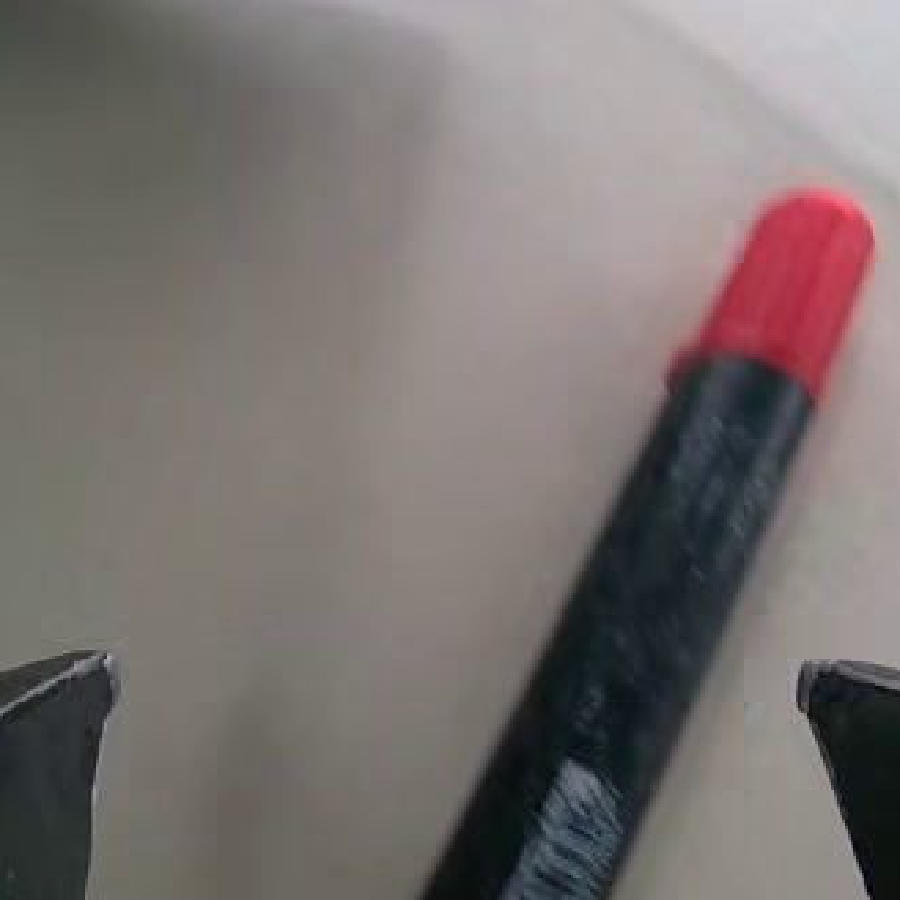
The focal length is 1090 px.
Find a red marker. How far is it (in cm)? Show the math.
Location: (626, 684)
Opposite edges: (552, 634), (696, 702)
Size in the image = √((696 - 552)² + (702 - 634)²) = 159 px
True size ≈ 1.9 cm
Distance = focal length · true size / size in the image = 1090 · 1.9 / 159 = 13.0 cm
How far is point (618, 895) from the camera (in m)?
0.13
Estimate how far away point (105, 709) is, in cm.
10.1
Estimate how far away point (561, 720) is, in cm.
12.7
